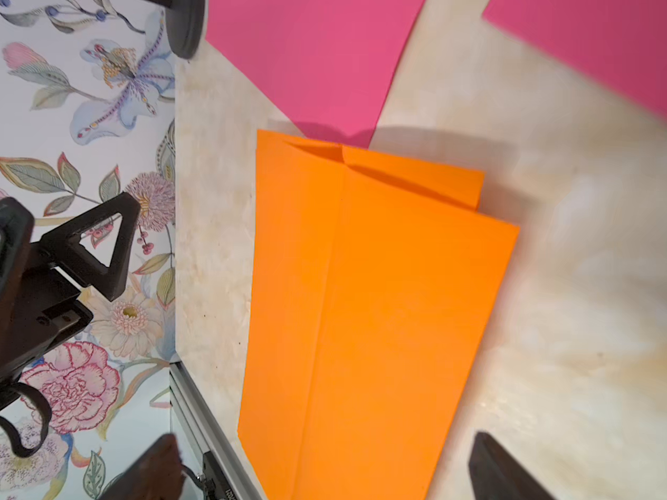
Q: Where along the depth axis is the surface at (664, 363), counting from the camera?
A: 11.4 cm from the camera.
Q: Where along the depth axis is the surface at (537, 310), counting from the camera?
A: 14.3 cm from the camera.
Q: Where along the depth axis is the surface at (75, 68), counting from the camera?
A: 49.3 cm from the camera.
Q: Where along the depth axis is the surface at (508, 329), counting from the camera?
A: 15.3 cm from the camera.
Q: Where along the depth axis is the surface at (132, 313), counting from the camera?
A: 60.1 cm from the camera.
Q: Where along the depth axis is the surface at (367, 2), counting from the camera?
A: 20.6 cm from the camera.
